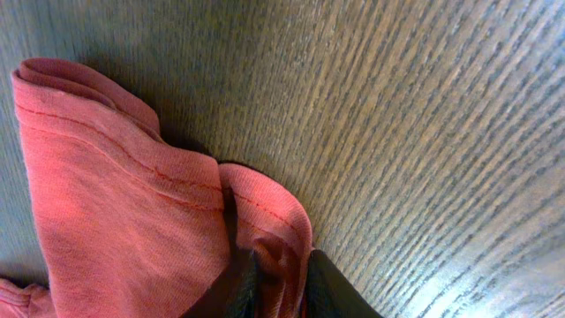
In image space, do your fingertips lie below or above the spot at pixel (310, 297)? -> above
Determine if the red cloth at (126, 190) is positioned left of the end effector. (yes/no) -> yes
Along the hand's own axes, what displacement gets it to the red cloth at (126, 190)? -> 5.3 cm left / 2.0 cm up / 1.3 cm forward
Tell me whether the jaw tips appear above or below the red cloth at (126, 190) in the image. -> below
